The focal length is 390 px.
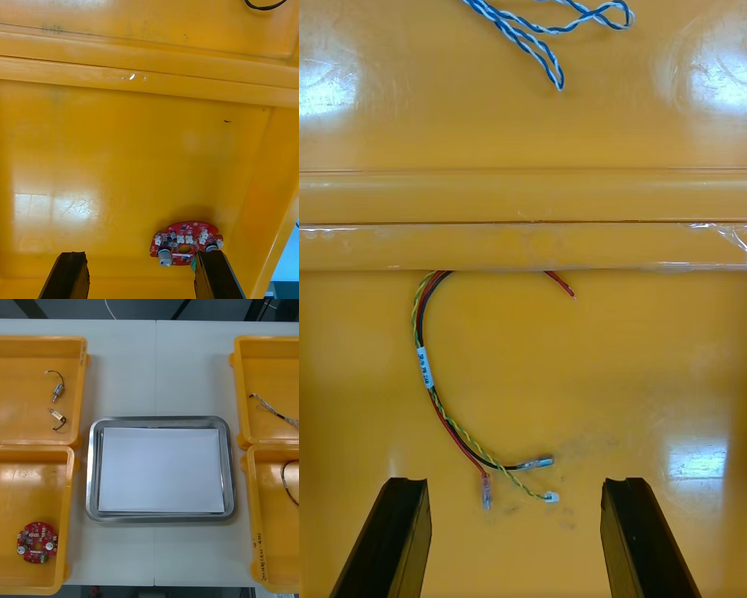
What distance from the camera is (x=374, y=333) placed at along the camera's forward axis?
0.203m

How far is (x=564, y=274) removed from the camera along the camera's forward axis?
7.77 inches

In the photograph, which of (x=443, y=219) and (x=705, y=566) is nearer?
(x=443, y=219)

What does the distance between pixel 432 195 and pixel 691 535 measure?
256 mm

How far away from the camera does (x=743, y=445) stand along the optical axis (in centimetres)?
22.6

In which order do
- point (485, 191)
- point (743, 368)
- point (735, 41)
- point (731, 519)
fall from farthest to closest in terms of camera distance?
point (731, 519), point (743, 368), point (735, 41), point (485, 191)

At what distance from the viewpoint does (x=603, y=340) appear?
20.7 cm

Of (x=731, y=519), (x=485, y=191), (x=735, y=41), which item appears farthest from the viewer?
(x=731, y=519)

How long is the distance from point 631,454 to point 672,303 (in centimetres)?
9.2

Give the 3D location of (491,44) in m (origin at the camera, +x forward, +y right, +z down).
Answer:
(0.169, -0.014, -0.111)

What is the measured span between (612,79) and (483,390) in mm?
166

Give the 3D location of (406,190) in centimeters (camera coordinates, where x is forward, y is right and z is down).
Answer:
(12.3, -3.7, -3.4)

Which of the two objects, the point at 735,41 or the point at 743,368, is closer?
the point at 735,41

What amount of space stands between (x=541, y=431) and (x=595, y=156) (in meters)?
0.149

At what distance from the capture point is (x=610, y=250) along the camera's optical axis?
5.09 inches

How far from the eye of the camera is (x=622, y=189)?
124mm

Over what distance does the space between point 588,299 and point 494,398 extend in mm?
75

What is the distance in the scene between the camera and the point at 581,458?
226mm

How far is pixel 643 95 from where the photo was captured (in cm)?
17.5

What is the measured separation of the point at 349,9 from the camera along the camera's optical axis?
164mm

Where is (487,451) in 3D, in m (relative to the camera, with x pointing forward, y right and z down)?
(0.223, -0.020, 0.088)

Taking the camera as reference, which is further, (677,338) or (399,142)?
(677,338)
